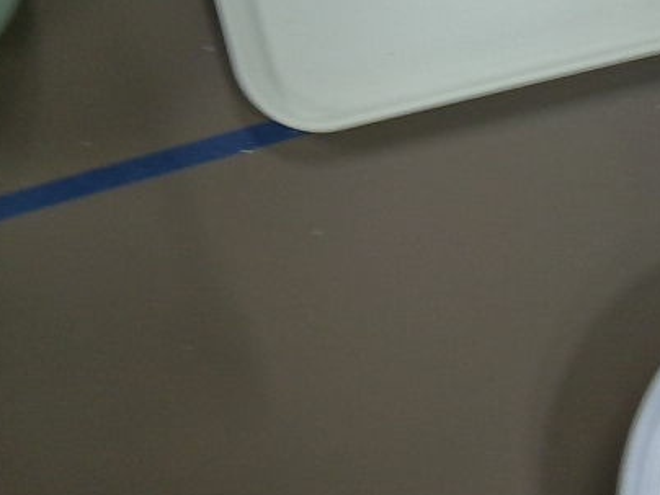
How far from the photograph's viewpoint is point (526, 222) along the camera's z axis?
12.41 inches

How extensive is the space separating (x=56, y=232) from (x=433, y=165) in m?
0.160

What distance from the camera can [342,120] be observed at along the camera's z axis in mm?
318

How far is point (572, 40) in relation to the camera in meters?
0.319

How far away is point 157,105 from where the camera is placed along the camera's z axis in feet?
1.078

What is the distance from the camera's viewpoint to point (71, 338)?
1.052 ft

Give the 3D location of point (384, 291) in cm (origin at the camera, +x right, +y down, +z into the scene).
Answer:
(2.3, 1.8, 31.6)

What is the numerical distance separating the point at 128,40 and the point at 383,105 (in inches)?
4.44

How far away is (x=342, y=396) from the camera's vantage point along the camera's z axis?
0.313 m

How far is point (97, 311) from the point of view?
0.322 metres

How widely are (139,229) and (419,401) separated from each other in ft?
0.449

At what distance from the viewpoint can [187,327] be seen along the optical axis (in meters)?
0.319

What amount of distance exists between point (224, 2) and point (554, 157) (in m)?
0.155

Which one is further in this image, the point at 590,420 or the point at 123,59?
the point at 123,59

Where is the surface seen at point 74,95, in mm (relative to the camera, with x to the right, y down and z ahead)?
(-108, -65, 330)

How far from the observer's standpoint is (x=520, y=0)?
0.322 meters

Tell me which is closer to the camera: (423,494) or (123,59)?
(423,494)

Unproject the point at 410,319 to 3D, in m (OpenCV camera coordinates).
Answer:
(0.034, 0.030, 0.314)

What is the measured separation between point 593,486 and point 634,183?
0.416ft

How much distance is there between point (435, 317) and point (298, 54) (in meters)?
0.126
